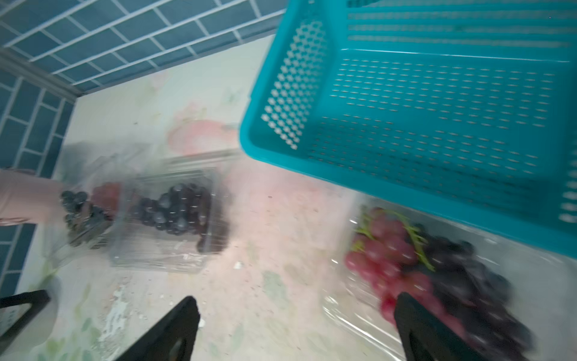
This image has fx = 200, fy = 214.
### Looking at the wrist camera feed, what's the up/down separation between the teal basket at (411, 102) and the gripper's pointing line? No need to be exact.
6 cm up

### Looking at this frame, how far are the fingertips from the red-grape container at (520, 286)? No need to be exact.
approximately 26 cm

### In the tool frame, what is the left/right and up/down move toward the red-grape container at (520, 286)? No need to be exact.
23 cm right, then 9 cm down

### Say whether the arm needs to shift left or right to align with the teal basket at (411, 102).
right

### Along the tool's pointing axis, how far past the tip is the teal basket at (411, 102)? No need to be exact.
approximately 24 cm

